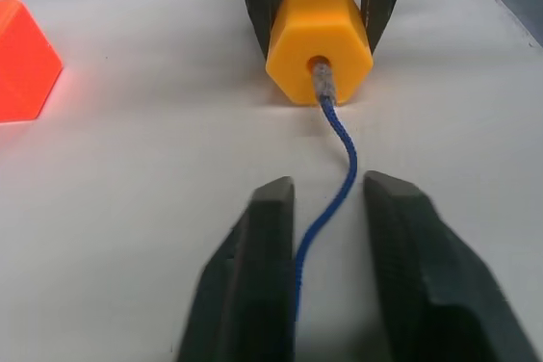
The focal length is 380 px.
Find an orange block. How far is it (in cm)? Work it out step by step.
Location: (16, 61)
Edge pixels: (25, 5), (25, 120)
Size in the image = 120 - 5 = 115 px
Real size ≈ 3.8 cm
Depth = focal length * real size / size in the image = 380 * 3.8 / 115 = 12.6 cm
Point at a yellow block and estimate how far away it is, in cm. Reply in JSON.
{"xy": [320, 56], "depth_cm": 10.8}
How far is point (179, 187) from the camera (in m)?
0.108
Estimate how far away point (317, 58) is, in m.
0.108
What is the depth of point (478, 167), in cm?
10.6
